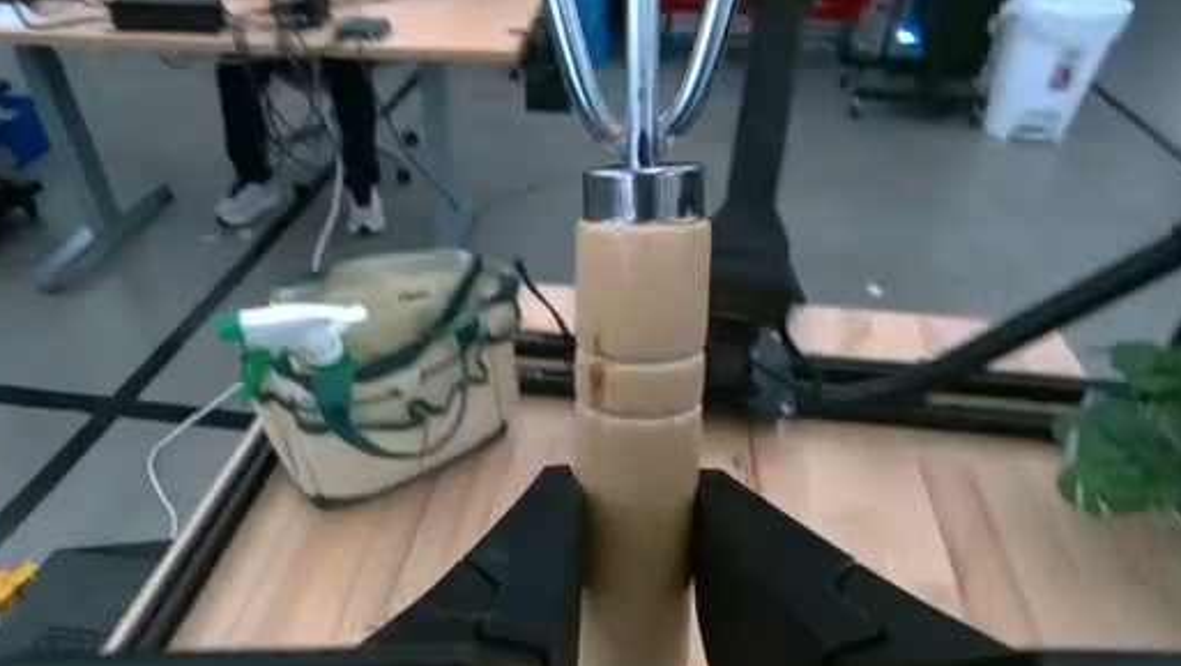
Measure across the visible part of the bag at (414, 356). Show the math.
Physical span ≈ 20.4 cm
Edge pixels: (260, 419), (518, 314)
Apparent span = sqrt((518 - 260)^2 + (419 - 314)^2) = 279 px
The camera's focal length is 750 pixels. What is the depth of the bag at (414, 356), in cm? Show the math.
Distance from the camera = focal length * physical span / apparent span = 750 * 20.4 / 279 = 54.8 cm
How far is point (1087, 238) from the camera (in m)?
2.784
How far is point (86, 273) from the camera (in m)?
2.436
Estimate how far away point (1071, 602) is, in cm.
52.0
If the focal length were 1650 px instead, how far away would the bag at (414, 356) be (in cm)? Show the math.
Distance from the camera = focal length * physical span / apparent span = 1650 * 20.4 / 279 = 120.6 cm
